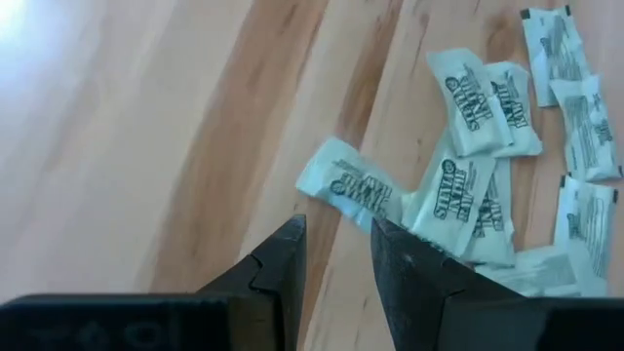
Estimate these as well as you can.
What's the lateral misalignment of the pale sachet at [478, 122] relative to the jaws? Round it. 8 centimetres to the right.
How far forward, along the gripper's axis, is the pale sachet at [478, 122] from the tips of the jaws? Round it. 8 centimetres.
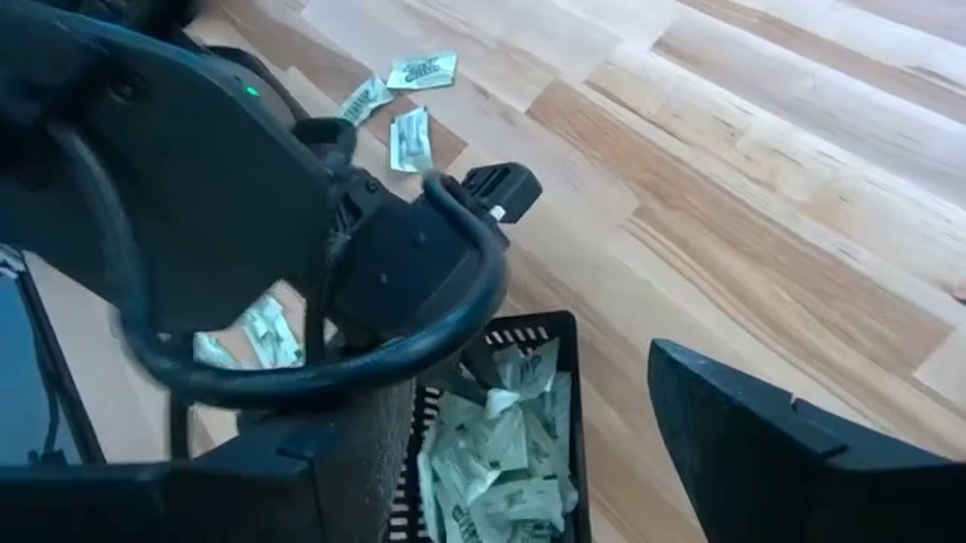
How far forward, along the gripper's axis, is the black gridded tray at [529, 331] from the tips of the jaws? Round it. 15 centimetres.
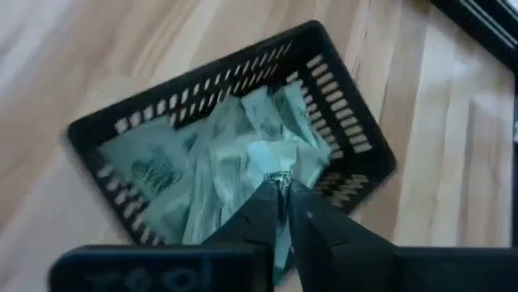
How far forward, along the gripper's axis, is the black gridded tray at [295, 57] from the tips of the jaws? Round it. 10 centimetres.
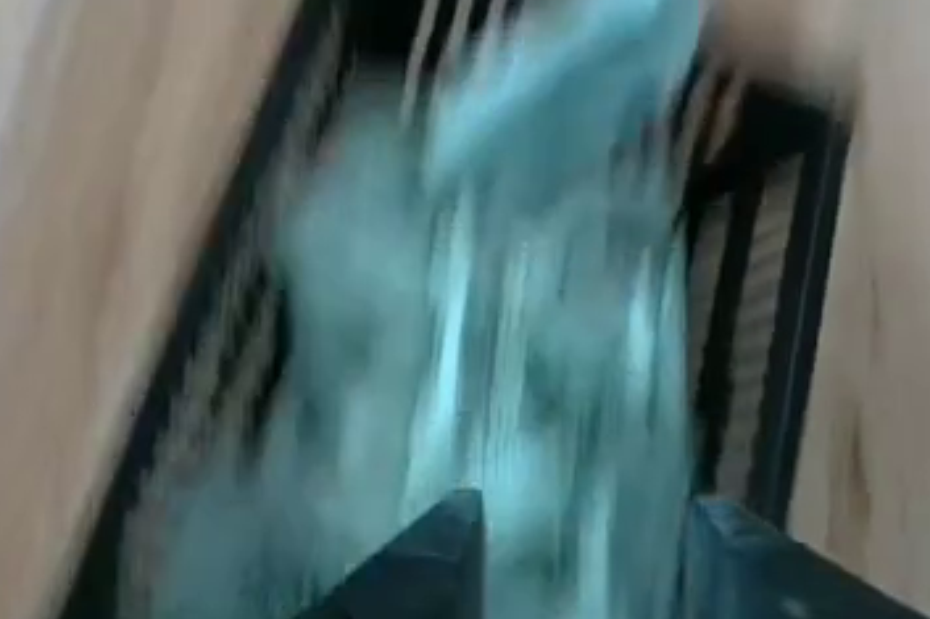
How far forward, along the gripper's axis, is the black gridded tray at [393, 3] from the tips of the jaws? Round it. 10 centimetres.
